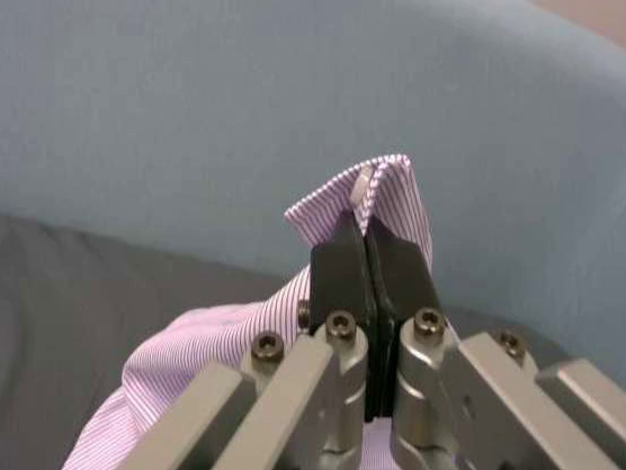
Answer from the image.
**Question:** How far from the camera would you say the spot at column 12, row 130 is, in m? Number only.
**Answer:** 0.456

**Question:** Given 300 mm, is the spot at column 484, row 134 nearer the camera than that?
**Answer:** no

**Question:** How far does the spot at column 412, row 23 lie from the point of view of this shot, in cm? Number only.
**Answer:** 43.6

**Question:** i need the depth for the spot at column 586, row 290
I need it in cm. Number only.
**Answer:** 58.0

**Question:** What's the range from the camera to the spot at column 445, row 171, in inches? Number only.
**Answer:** 20.7

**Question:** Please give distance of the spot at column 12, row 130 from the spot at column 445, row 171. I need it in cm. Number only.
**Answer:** 56.8

